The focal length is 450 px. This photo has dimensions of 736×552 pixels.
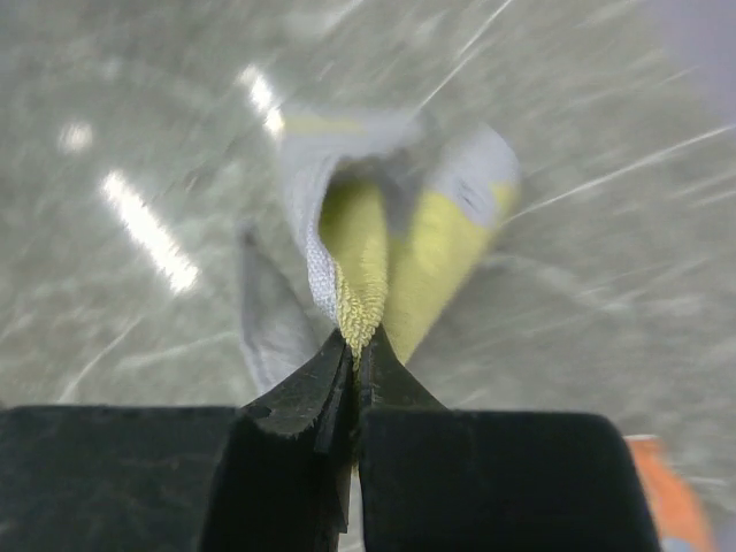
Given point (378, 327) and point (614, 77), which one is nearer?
point (378, 327)

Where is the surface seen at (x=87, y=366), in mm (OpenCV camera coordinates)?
(-262, 84, 405)

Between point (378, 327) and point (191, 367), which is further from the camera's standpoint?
point (191, 367)

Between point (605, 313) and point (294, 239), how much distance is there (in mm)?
311

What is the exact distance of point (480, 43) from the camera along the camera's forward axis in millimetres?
426

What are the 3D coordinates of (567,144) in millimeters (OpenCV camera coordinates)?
(185, -126, 436)

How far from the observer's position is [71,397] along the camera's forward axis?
405 millimetres

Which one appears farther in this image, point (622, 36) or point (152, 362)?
point (622, 36)

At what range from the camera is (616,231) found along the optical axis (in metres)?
0.44

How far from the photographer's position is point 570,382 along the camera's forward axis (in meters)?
0.44

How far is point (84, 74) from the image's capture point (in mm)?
398

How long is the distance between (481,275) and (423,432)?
1.350ft

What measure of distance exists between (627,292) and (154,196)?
1.509 ft

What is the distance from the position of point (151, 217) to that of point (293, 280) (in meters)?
0.14

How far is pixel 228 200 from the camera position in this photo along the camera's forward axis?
41.1 centimetres

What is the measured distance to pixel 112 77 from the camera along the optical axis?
40.0 centimetres

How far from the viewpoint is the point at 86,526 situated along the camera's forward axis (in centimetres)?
2.9
